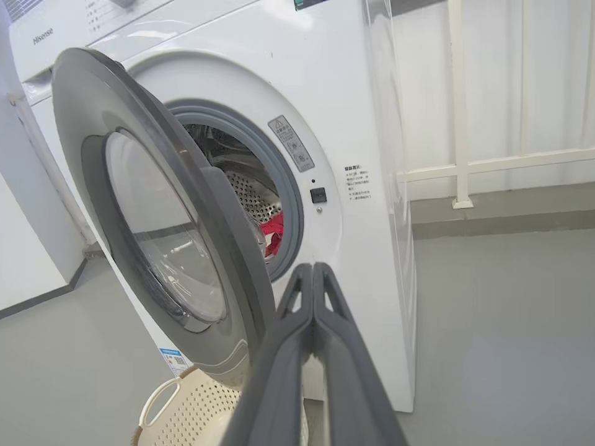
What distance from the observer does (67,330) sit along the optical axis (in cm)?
113.6

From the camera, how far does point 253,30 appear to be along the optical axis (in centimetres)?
34.2

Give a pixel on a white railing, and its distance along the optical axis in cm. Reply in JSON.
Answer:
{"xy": [526, 161], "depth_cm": 96.0}

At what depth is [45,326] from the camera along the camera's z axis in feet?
3.977

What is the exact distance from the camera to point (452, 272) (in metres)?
0.893

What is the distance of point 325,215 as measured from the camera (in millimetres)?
424

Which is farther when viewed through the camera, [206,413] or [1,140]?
[1,140]

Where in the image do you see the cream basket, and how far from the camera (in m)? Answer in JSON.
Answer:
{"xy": [179, 409], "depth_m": 0.574}

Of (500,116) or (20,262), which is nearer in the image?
(500,116)

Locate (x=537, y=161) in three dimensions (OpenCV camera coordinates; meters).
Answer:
(0.780, -0.200, 0.952)

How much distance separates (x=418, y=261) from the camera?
0.976 metres

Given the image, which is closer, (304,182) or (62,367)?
(304,182)

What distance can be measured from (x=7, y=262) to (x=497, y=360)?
1873 mm

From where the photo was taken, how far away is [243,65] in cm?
35.8

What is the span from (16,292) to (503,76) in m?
2.140

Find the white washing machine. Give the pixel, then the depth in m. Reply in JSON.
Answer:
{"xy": [340, 93], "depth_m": 0.335}

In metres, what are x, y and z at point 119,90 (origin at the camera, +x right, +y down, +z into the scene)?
(-0.145, -0.108, 0.245)

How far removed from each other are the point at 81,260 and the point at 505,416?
1.953 m

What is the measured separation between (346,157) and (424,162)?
2.648ft

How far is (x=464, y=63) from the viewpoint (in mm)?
906
